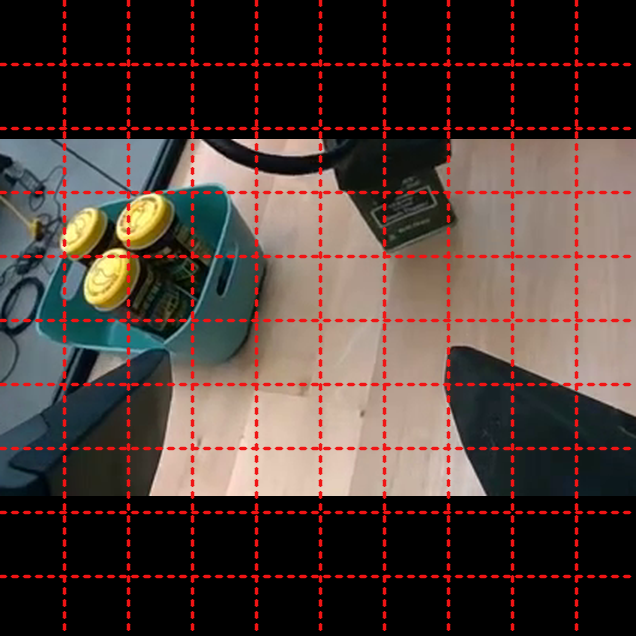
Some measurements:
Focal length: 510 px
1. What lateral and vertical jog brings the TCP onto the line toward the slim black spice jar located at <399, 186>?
Right: 3.3 inches and up: 0.1 inches
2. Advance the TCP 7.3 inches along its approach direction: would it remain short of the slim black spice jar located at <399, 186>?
Yes
